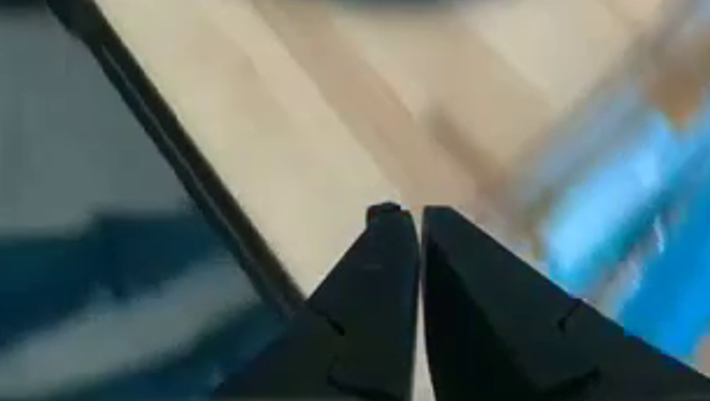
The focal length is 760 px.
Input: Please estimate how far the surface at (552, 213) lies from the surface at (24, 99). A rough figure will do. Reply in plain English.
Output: A straight line from the surface at (552, 213) to the surface at (24, 99) would be 66 inches long.
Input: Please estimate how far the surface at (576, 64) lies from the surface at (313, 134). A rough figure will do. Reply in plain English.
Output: A straight line from the surface at (576, 64) to the surface at (313, 134) would be 5 inches long.
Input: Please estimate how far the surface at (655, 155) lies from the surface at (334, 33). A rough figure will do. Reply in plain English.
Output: A straight line from the surface at (655, 155) to the surface at (334, 33) would be 6 inches long.
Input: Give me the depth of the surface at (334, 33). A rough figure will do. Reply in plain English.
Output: Measured from the camera, the surface at (334, 33) is 12 inches away.
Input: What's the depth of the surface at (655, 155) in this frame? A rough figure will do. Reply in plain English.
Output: Along the camera's viewing axis, the surface at (655, 155) is 9 inches out.
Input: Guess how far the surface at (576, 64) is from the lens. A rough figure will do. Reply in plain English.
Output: The range from the camera to the surface at (576, 64) is 11 inches.
